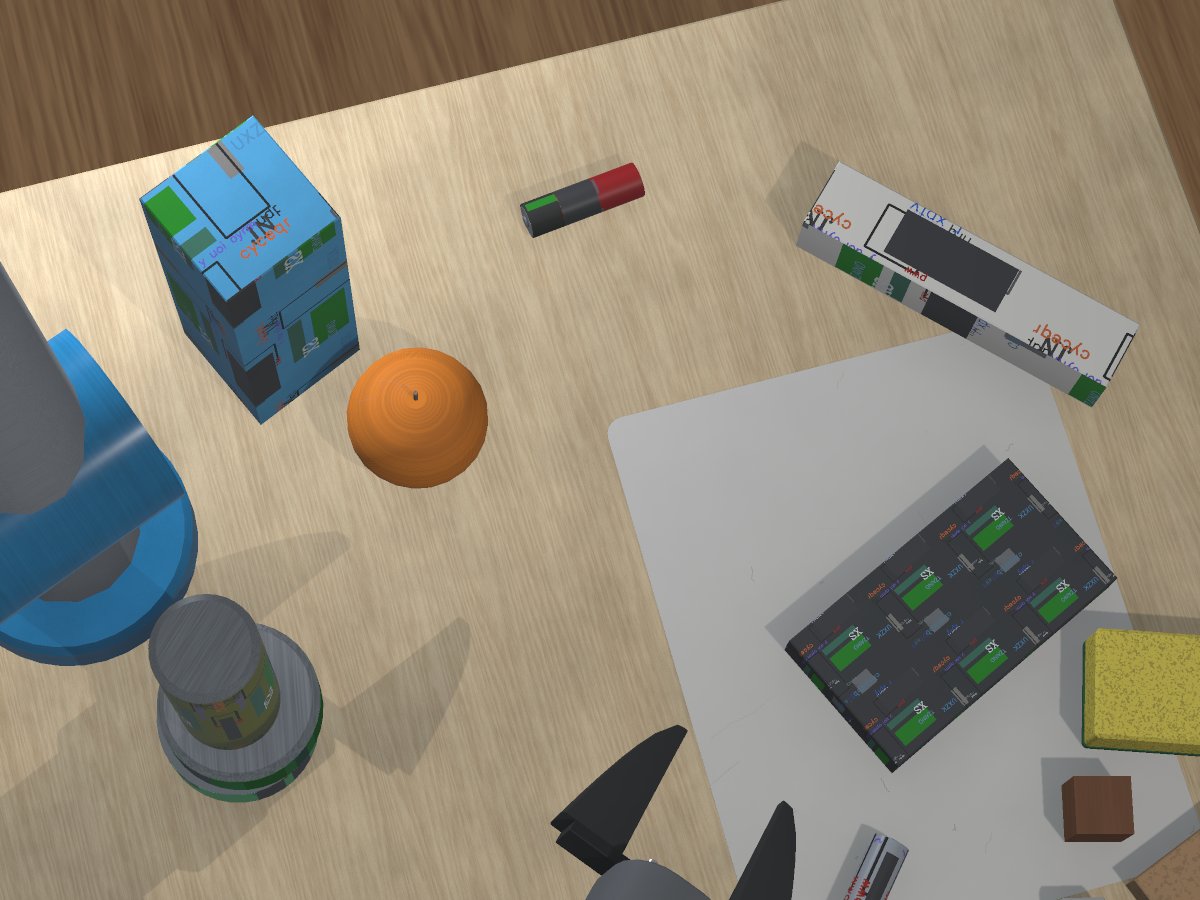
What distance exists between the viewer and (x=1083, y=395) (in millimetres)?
1500

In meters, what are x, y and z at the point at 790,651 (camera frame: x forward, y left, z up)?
(1.452, -0.105, -0.111)

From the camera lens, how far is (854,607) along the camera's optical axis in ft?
4.74

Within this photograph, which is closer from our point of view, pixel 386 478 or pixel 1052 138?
pixel 386 478

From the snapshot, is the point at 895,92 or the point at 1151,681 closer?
the point at 1151,681

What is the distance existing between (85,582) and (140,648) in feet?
0.23

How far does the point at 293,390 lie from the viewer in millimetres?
1476

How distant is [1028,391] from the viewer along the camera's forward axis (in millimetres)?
1511

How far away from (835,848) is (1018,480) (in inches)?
9.01

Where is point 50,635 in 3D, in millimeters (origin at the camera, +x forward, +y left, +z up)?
(1412, 295, -100)

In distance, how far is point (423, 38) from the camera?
2.31 m

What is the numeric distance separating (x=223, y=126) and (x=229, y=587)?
2.973 feet

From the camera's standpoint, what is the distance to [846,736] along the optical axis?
1449 millimetres

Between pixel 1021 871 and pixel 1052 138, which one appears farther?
pixel 1052 138

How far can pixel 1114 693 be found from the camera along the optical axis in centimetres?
142.6

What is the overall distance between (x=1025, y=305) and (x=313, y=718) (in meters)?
0.46

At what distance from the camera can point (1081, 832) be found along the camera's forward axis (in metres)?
1.41
